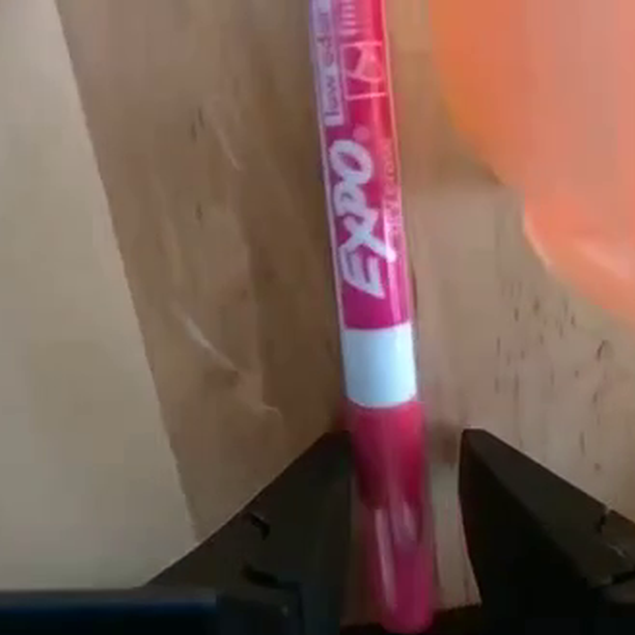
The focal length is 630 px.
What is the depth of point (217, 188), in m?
0.098
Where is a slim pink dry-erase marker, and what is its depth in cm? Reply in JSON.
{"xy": [406, 607], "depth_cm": 10.5}
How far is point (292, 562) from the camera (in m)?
0.062
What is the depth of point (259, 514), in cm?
7.3
